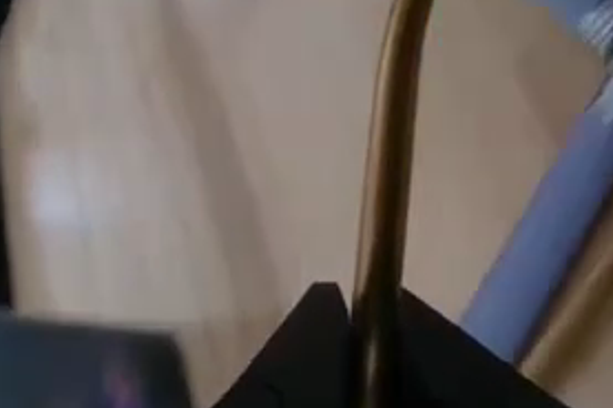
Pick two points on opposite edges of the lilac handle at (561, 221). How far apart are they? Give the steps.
True size ≈ 1.5 cm
Opposite edges: (530, 204), (588, 236)
Size in pixels = sqrt((588 - 530)^2 + (236 - 204)^2) = 66 px
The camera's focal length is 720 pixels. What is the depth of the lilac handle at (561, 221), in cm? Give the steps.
Distance from the camera = focal length * true size / size in pixels = 720 * 1.5 / 66 = 16.4 cm
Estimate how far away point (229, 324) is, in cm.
26.5
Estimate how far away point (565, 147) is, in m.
0.159
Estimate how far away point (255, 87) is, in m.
0.267
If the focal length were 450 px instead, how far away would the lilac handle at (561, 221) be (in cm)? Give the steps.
Distance from the camera = focal length * true size / size in pixels = 450 * 1.5 / 66 = 10.2 cm
